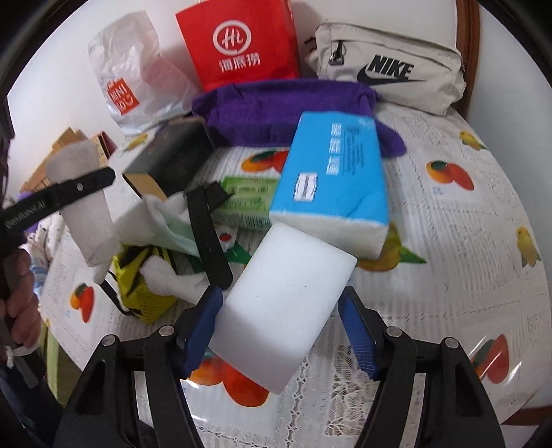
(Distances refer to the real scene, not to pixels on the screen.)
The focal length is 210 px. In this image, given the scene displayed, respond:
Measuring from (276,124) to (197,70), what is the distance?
0.33m

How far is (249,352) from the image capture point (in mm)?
92

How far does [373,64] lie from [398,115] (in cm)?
11.8

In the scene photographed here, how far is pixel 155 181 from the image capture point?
0.21m

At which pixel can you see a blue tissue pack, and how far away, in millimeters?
[331, 183], 152 millimeters

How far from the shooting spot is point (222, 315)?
4.01 inches

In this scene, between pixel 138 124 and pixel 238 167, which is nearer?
pixel 238 167

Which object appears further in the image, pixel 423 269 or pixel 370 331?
pixel 423 269

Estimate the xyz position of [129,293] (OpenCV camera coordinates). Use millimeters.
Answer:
(-149, 59, 166)

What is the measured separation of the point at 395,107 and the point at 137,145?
0.58 meters

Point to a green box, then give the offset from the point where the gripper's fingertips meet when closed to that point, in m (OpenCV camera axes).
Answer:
[244, 200], offset (-0.035, -0.068, 0.066)

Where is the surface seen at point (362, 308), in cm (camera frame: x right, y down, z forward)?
(3.9, 3.5, 9.0)

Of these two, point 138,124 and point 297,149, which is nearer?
point 297,149

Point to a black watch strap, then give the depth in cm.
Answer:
(206,234), 18.0 cm

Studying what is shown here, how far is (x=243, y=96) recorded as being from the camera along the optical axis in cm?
40.1

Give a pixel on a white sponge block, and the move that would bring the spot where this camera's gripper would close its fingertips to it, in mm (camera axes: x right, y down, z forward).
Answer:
(283, 307), offset (0, -2, -31)

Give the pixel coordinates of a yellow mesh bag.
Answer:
(137, 286)

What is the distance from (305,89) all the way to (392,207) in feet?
1.06

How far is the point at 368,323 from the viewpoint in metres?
0.08

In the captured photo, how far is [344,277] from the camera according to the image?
99mm

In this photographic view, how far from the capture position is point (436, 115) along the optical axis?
1.001ft

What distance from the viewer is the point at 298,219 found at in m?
0.15
